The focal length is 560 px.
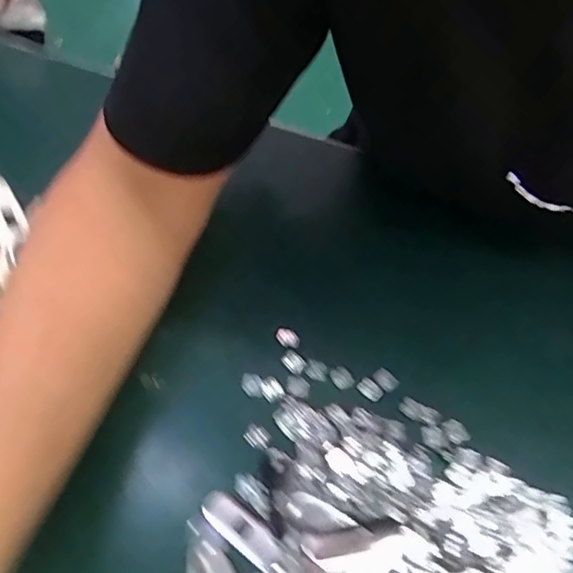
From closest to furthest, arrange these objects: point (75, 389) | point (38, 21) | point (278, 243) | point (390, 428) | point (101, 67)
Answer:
point (75, 389)
point (390, 428)
point (278, 243)
point (38, 21)
point (101, 67)

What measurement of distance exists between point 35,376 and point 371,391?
0.609 ft

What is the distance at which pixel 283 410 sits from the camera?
12.86 inches

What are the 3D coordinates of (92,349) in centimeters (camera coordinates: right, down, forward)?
(-10.4, 3.4, 29.7)

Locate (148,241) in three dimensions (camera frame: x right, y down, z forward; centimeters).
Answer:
(-7.8, -2.5, 31.3)

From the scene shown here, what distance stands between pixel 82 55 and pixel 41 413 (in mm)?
1442

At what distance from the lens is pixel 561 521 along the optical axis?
0.296m

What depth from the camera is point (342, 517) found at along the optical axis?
29.8cm

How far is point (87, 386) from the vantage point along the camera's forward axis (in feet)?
0.969

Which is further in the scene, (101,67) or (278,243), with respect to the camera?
(101,67)

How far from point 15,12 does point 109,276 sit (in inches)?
23.73

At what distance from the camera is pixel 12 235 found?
0.358 m

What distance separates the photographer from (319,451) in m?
0.313

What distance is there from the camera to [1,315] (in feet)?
0.946

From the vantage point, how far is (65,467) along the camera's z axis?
28.0 cm

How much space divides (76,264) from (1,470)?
106 millimetres

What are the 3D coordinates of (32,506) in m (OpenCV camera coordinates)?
(-0.120, 0.105, 0.263)

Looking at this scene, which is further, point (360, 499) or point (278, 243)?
point (278, 243)

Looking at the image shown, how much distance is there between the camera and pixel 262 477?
0.315 m

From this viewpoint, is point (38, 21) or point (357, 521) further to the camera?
point (38, 21)

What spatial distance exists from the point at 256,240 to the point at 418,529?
0.206 m

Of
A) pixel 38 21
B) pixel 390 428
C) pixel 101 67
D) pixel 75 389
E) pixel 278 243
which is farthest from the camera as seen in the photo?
pixel 101 67

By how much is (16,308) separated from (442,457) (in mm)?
245
